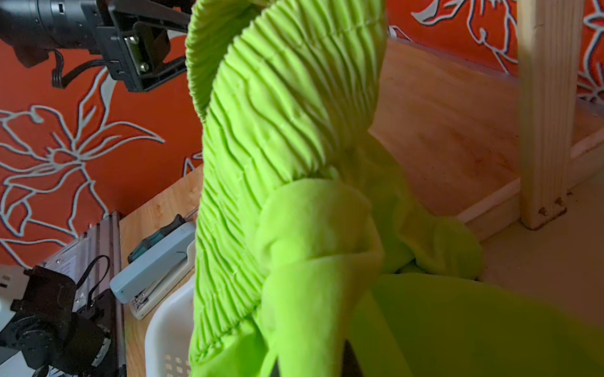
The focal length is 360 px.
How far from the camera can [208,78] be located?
12.2 cm

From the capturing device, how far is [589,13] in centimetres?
43.9

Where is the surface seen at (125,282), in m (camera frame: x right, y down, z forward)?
(-0.255, 0.125, 0.543)

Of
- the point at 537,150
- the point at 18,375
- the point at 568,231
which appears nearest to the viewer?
the point at 537,150

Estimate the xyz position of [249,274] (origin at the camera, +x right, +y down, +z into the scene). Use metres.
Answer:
(-0.017, 0.026, 0.120)

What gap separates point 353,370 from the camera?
0.274ft

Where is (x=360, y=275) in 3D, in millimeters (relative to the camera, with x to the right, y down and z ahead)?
(13, 18, 81)

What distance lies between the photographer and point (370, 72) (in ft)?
0.315

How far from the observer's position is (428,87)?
644 millimetres

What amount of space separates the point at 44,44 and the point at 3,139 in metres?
0.485

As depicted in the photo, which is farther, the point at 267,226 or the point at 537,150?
the point at 537,150

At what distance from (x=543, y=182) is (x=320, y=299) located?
37.6 centimetres

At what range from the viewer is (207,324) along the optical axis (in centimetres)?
13.3

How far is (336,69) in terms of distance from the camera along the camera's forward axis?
0.306ft

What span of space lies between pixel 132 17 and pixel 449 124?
476 millimetres

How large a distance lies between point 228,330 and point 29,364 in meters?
0.507

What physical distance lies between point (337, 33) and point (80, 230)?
873 mm

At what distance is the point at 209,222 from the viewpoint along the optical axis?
123mm

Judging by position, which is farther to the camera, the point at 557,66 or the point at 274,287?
the point at 557,66

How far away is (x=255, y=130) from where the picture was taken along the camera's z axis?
96mm

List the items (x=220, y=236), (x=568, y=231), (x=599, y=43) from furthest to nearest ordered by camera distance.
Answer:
(x=599, y=43) → (x=568, y=231) → (x=220, y=236)

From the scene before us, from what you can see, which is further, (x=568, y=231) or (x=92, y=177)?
(x=92, y=177)
